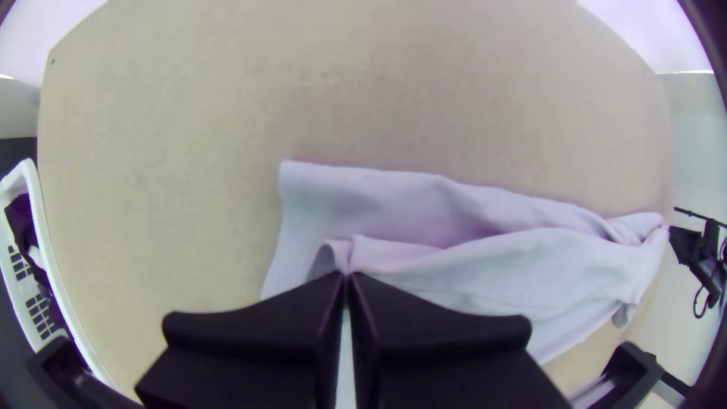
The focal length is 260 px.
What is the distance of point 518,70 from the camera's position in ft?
0.495

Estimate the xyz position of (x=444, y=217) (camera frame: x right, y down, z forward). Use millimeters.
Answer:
(62, 5, 154)

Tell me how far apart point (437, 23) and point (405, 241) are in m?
0.154

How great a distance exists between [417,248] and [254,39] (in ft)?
0.554

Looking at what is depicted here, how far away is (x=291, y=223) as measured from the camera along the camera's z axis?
153 mm

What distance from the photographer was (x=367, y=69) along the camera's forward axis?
0.473 feet

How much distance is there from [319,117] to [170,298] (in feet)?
0.556

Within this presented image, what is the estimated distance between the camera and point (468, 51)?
14.6cm

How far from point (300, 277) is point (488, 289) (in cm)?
13.7

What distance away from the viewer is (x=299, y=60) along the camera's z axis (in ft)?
0.458

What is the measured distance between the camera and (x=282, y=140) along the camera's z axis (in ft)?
0.484

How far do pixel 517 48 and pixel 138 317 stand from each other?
39.0 centimetres

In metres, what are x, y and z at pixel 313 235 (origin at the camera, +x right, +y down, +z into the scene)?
(-0.019, 0.016, 0.154)

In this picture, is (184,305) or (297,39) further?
(184,305)

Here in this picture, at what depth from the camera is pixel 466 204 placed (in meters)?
0.151

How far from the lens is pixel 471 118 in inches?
6.10

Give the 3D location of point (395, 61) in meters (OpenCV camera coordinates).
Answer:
(0.032, -0.094, 0.145)

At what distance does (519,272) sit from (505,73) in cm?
15.3

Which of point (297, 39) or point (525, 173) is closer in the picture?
point (297, 39)

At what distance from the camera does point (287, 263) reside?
15.7 cm
